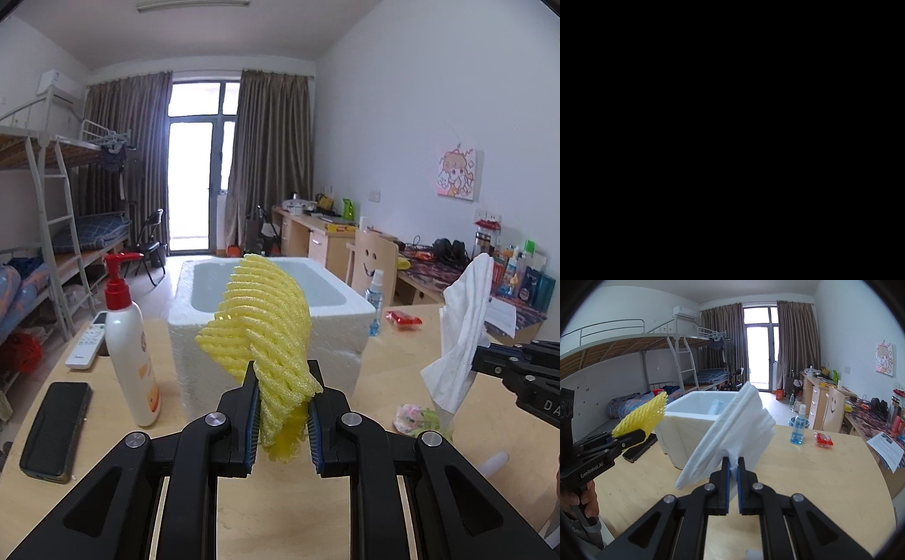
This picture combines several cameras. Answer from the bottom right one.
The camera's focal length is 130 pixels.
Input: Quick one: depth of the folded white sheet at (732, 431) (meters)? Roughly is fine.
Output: Approx. 0.11 meters.
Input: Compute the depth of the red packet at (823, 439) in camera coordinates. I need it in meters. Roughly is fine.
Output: Approx. 0.35 meters.
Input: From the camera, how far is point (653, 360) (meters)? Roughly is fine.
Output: Approx. 2.13 meters.
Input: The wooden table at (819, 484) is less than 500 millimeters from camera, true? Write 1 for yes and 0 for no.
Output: 1
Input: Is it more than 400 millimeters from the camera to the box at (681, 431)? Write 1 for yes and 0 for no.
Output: 0
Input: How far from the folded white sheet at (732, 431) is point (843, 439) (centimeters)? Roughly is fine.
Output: Approx. 50 centimeters.
